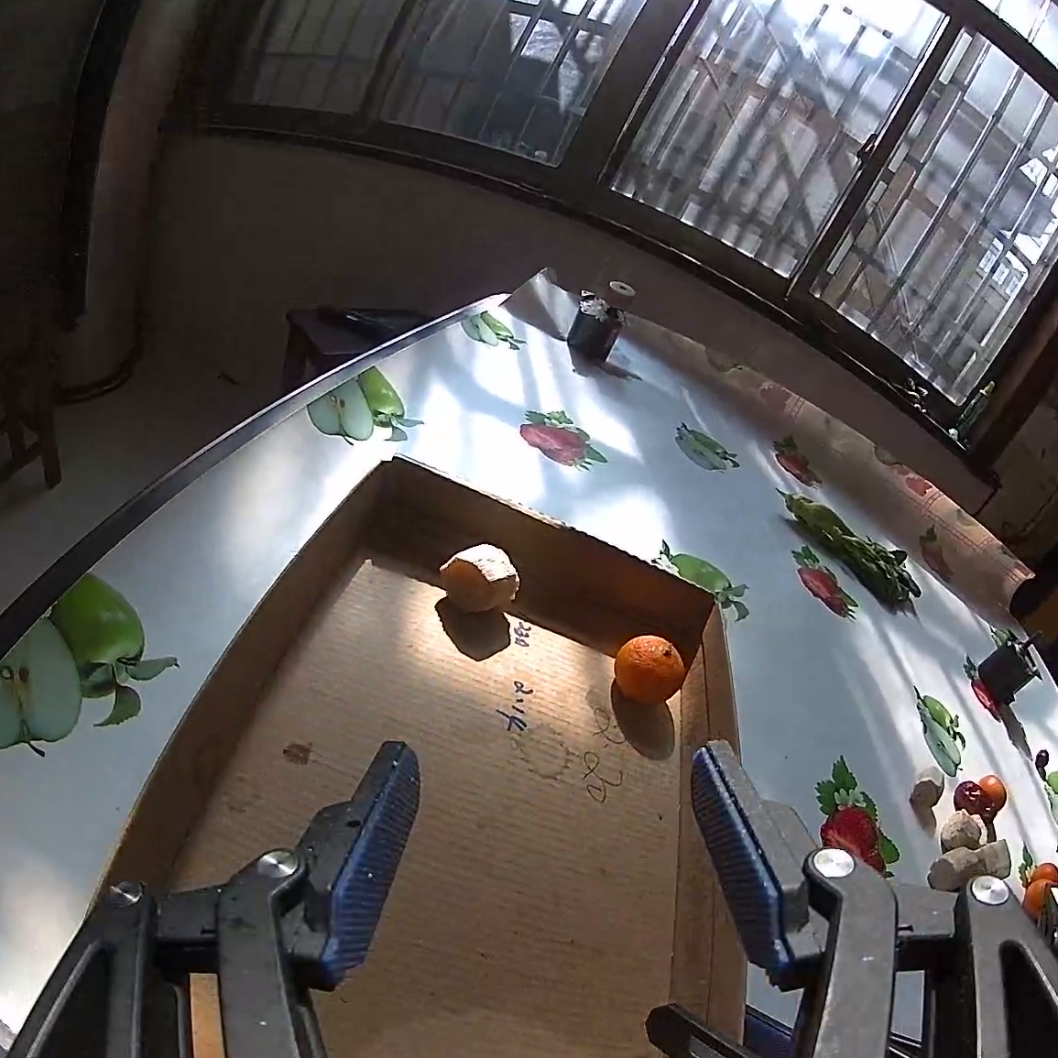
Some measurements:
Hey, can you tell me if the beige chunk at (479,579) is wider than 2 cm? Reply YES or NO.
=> YES
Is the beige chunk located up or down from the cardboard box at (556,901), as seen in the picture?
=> up
